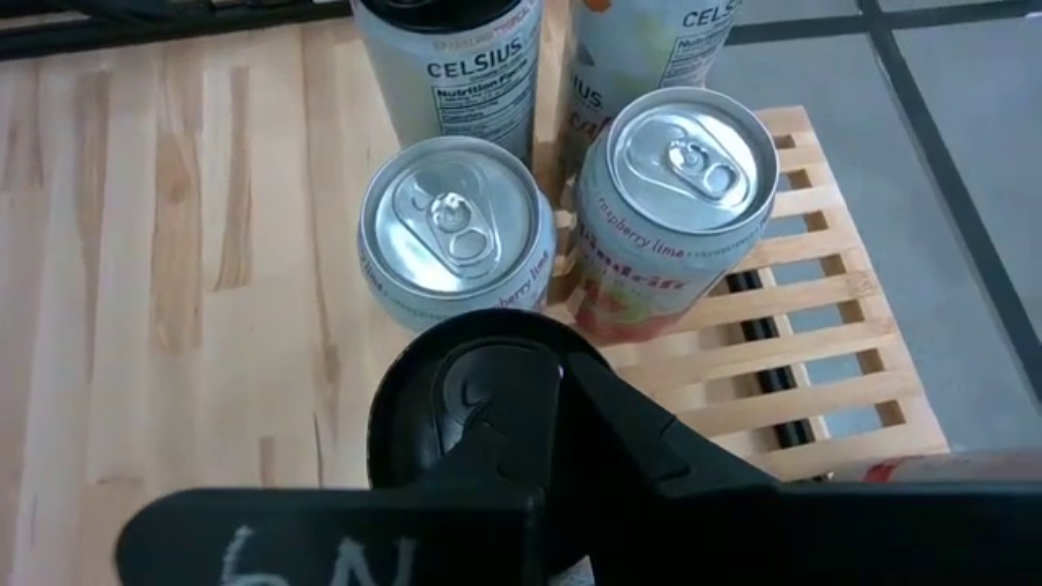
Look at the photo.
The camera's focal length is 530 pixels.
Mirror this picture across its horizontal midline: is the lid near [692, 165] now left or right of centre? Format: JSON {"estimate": "right"}
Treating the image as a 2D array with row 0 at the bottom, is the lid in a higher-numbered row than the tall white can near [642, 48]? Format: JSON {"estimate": "no"}
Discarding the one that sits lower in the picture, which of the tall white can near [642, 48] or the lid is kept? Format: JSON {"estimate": "the tall white can"}
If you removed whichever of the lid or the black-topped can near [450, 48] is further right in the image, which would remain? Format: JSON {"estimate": "the black-topped can"}
